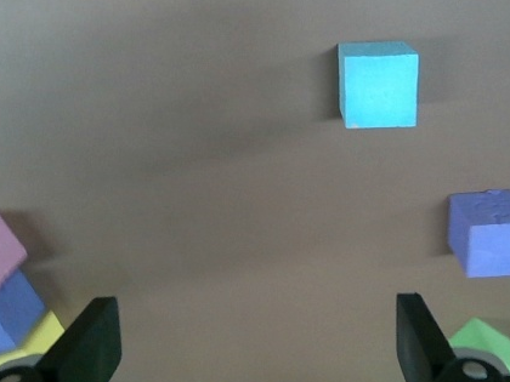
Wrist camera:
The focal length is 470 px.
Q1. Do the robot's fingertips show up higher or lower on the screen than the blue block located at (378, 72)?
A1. The robot's fingertips are lower in the image.

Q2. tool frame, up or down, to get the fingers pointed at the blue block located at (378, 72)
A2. The gripper should go up.

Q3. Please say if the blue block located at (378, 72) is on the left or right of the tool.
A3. It's right for the blue block located at (378, 72).

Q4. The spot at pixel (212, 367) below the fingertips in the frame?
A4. Yes.

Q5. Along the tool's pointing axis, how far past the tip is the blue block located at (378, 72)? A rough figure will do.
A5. Close to 0.22 m.

